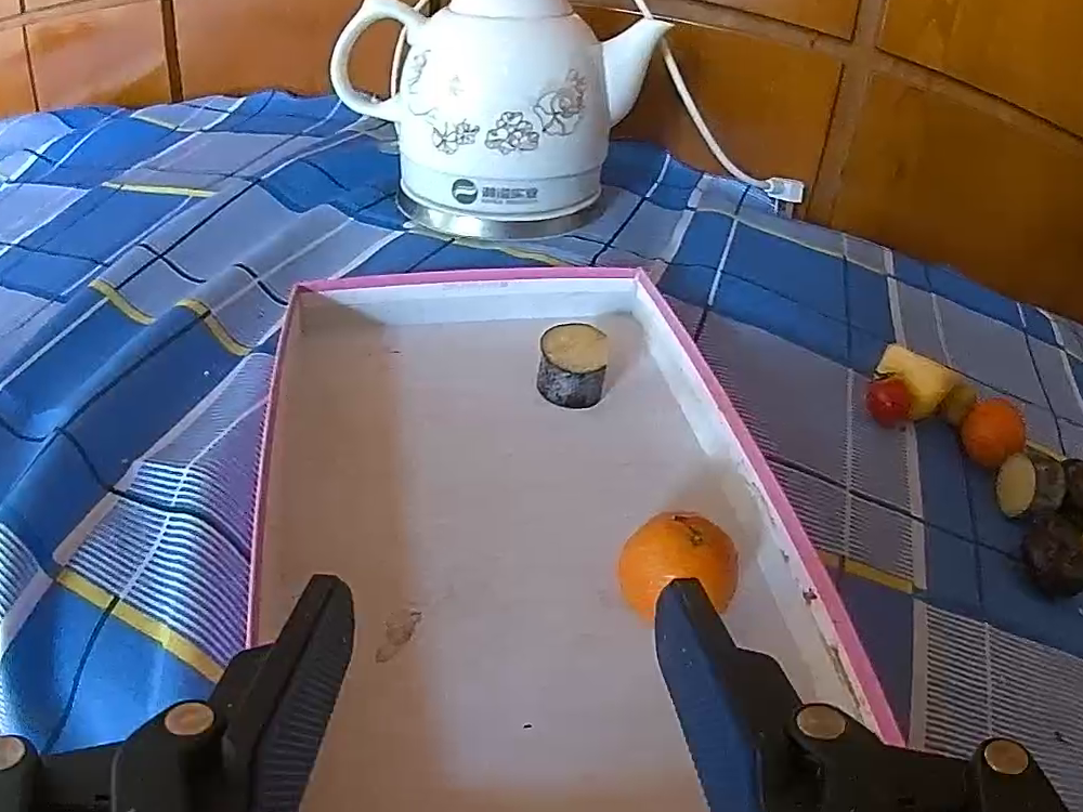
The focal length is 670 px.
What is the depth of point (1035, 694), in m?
0.197
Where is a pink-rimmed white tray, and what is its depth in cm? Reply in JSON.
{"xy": [768, 494], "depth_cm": 23.9}
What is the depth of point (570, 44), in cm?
37.8
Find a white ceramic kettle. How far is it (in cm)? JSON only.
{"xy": [508, 104], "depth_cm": 38.0}
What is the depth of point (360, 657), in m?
0.208
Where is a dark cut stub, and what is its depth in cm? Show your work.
Pixel: (573, 364)
Opposite edges: (569, 409), (576, 323)
Size in the image = √((576 − 569)² + (409 − 323)²) = 86 px
Physical size ≈ 4.1 cm
Distance from the camera = focal length × physical size ÷ size in the image = 670 × 4.1 ÷ 86 = 31.9 cm
